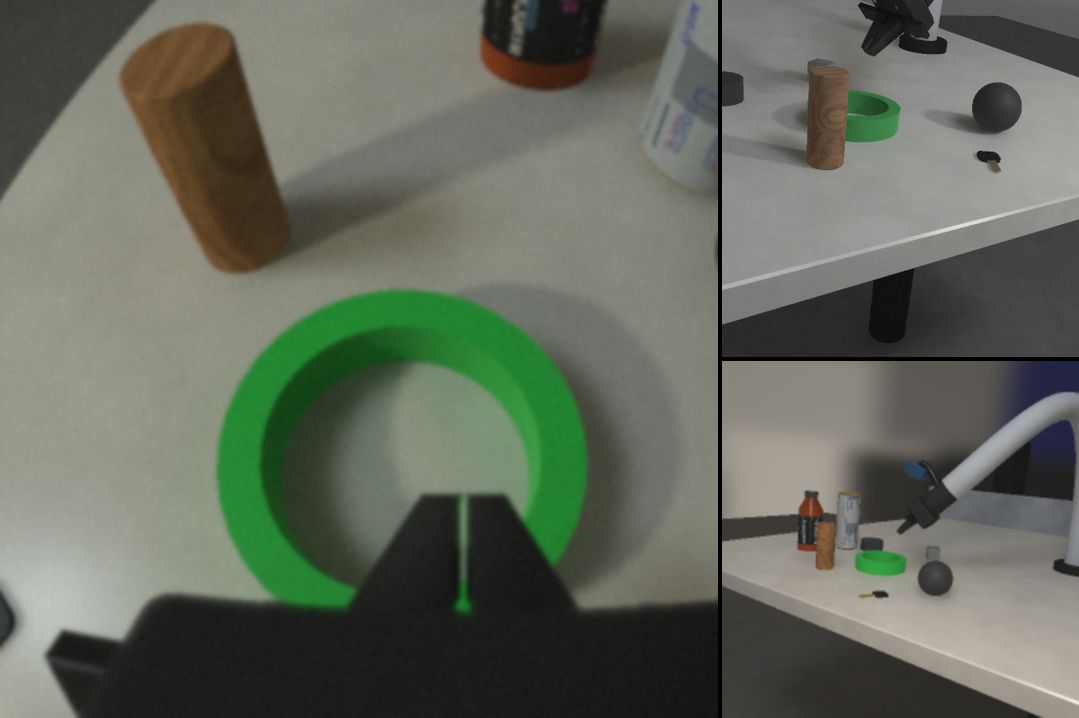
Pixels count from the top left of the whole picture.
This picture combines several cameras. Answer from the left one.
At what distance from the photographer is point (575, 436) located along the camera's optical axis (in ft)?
0.527

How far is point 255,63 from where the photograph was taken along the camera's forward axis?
28.1 cm

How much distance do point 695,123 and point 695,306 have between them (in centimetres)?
6.7

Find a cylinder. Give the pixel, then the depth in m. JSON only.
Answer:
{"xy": [207, 142], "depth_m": 0.167}

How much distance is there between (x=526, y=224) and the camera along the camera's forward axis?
221mm

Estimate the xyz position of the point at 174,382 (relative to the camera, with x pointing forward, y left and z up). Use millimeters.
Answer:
(210, 64, -8)

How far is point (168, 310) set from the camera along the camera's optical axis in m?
0.223

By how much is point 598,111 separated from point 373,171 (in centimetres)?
10.4

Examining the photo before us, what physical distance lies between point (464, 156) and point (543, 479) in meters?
0.139

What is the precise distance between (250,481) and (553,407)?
8.5 centimetres

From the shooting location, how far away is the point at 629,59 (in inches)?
10.24

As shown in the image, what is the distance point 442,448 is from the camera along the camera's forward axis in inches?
7.43

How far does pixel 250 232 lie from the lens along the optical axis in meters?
0.206

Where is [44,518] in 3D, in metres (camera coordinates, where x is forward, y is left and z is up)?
(0.194, 0.110, -0.053)

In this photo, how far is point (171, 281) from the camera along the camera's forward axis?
0.749 ft
